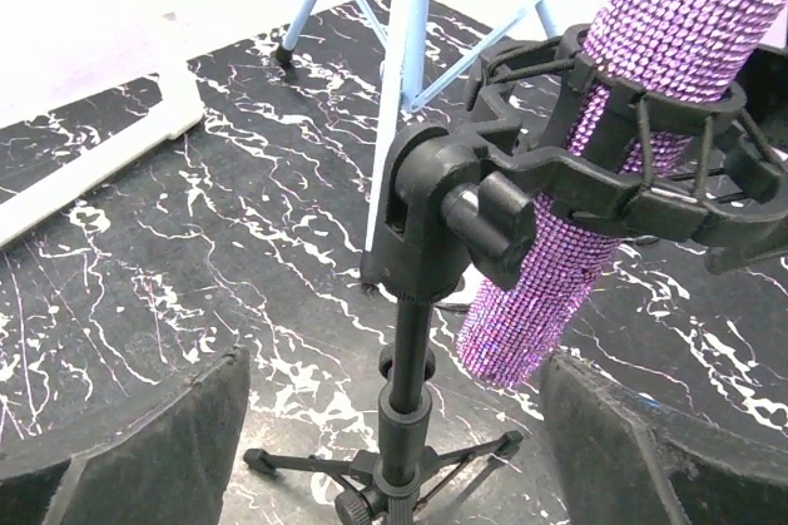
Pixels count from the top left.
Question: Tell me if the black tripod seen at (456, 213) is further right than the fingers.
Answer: yes

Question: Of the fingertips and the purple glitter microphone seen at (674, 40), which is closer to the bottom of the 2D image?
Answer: the fingertips

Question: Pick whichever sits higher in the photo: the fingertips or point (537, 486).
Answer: the fingertips

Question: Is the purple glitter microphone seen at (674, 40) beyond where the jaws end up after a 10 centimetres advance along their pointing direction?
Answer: no

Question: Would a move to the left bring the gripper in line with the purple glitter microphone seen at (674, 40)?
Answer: no

